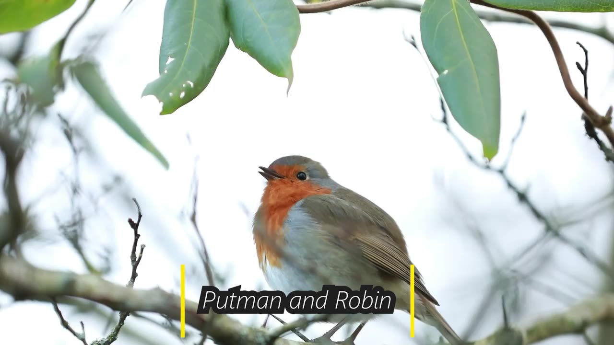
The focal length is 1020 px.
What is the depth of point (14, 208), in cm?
44.1
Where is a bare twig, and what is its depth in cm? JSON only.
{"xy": [133, 277], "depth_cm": 49.3}
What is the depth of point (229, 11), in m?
0.467
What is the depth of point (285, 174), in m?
0.684
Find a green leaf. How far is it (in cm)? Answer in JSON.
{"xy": [112, 105], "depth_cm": 48.6}
